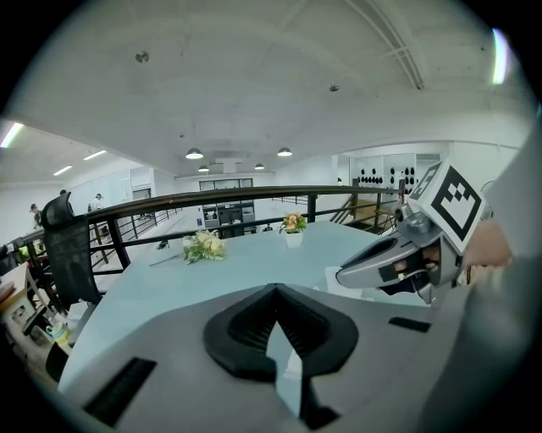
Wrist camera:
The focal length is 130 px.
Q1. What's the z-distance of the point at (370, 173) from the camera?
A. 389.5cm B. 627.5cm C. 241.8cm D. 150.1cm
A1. A

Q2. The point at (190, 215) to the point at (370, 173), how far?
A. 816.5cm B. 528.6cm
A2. A

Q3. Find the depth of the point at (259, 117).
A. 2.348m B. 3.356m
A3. B

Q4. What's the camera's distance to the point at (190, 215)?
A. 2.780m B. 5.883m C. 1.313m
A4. B

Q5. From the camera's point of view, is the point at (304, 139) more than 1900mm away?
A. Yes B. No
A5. A

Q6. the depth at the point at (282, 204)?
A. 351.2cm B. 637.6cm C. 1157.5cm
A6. B

